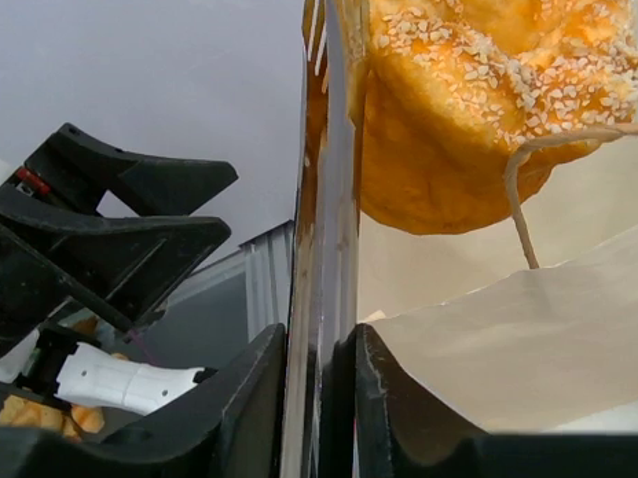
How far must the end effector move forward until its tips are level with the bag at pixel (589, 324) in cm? ~8.4 cm.
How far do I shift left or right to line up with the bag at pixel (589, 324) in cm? Right 14.0 cm.
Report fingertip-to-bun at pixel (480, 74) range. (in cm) ~8.7 cm.
